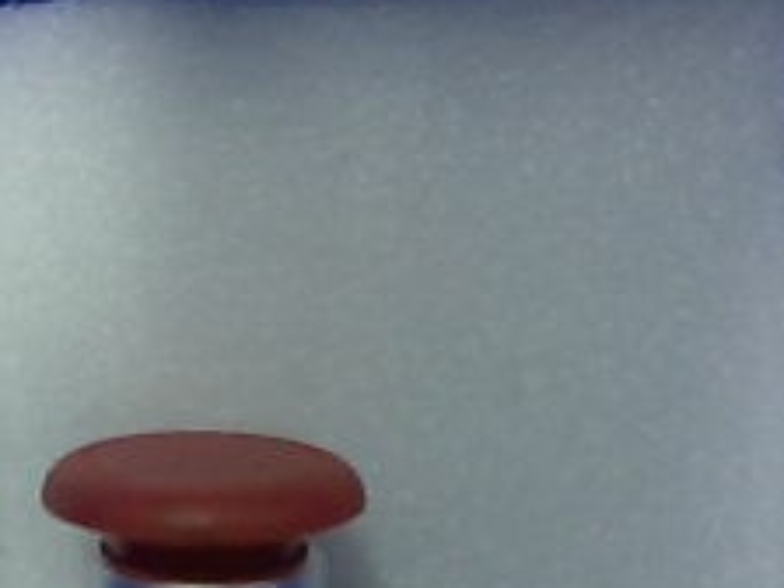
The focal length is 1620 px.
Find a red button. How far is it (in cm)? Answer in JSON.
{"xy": [183, 502], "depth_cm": 17.9}
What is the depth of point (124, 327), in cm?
21.3
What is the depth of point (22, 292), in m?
0.21
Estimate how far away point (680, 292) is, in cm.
21.0
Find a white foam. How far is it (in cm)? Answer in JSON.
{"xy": [488, 239], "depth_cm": 21.0}
